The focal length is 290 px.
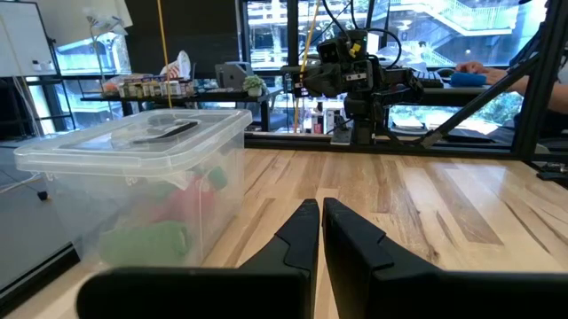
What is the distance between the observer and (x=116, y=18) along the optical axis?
3862 millimetres

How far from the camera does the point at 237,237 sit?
16.19 inches

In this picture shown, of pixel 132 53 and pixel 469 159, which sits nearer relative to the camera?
pixel 469 159

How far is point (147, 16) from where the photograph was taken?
3783 mm

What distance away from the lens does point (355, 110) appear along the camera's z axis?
28.16 inches

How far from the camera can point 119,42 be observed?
403.4 centimetres

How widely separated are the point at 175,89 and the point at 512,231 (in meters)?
2.530

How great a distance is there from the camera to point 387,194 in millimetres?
528

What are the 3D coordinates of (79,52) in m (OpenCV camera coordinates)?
(-3.153, -1.679, 4.321)

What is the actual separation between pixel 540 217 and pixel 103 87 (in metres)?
3.095

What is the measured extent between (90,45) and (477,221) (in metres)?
5.317

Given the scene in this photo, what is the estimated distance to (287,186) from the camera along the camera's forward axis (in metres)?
0.571

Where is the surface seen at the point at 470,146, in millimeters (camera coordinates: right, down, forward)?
(473, -41, 730)

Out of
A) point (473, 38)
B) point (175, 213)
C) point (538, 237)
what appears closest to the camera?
point (175, 213)

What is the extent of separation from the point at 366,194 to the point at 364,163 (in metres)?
0.167

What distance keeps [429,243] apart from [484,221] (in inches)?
4.45

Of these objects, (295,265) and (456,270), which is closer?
(295,265)

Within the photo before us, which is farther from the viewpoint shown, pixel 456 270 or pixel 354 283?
pixel 456 270

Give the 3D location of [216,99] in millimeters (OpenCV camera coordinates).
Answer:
(-561, -504, 2287)

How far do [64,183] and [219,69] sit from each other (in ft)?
8.766

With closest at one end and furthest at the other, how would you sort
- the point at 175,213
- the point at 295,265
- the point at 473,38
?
the point at 295,265 < the point at 175,213 < the point at 473,38

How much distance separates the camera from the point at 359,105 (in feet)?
2.299

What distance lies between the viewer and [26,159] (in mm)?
290
